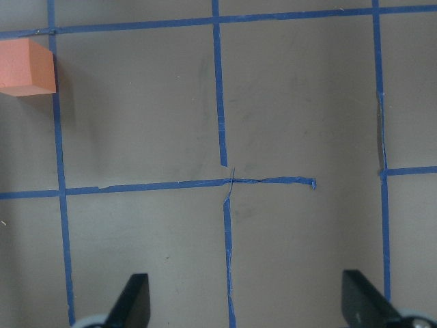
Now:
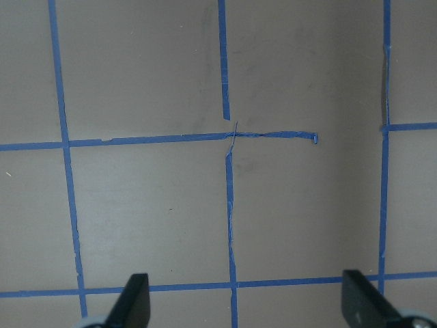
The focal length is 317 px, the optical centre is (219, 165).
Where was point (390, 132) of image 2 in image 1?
[388, 177]
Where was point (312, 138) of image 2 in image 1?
[310, 183]
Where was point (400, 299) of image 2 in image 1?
out of view
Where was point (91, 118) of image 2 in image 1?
[89, 166]
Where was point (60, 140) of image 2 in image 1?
[57, 188]
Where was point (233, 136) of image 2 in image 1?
[231, 182]
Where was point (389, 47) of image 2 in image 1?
[382, 94]
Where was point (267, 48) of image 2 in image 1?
[262, 96]
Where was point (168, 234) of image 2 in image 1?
[165, 284]
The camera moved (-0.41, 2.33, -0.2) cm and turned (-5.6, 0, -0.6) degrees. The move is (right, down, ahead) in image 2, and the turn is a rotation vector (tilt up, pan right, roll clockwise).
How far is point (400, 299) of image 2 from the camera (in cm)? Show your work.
In image 1: out of view, so can't triangulate
Depth by eye ≈ 51.2 cm
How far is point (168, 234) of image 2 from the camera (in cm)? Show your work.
In image 1: (165, 284)
Lens distortion: small
Without the rotation = (165, 284) rotated by (5.6, 0, 0.6) degrees = (166, 249)
Shift in y = 249 - 234 = 15 px
Pixels from centre = 249 - 165 = 84 px
Depth = (focal length * move down - pixels from centre * move ahead) / shift = (317 * 2.33 - 84 * (-0.2)) / 15 = (738.61 - (-16.8)) / 15 = 755.41 / 15 = 50.4 cm
